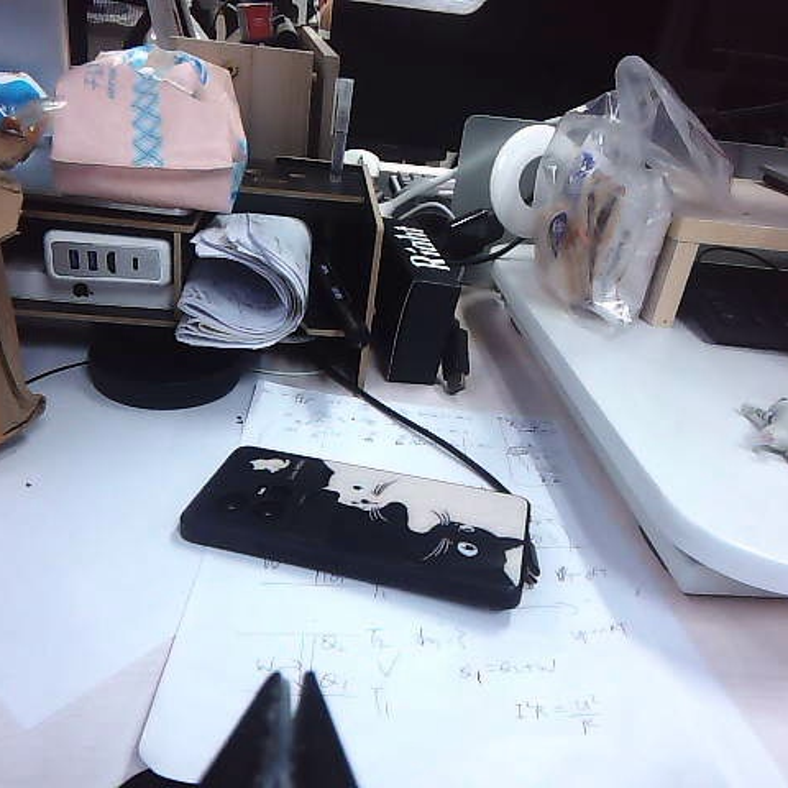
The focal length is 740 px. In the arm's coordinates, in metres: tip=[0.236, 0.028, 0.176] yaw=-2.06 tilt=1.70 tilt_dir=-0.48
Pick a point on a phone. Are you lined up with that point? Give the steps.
Phone: at (358, 526)
Going straight down, the gripper lands: below the image
Error right in the image ≈ 0.015 m
Error up in the image ≈ 0.236 m
Image right, in the arm's axes = (cos(yaw), sin(yaw)) = (cos(-2.06), sin(-2.06)) = (-0.470, -0.883)
Image up, in the arm's axes = (-sin(yaw), cos(yaw)) = (0.883, -0.470)
Move = error right × image right + error up × image up = 0.015 × (-0.470, -0.883) + 0.236 × (0.883, -0.470) = (0.201, -0.124) m
Target = tip + move = (0.236, 0.028) + (0.201, -0.124) = (0.437, -0.096) m
Length of the move = √(0.201² + (-0.124)²) = 0.236 m
Lined up (within 0.02 m)? 0.236 ≥ 0.02, so no
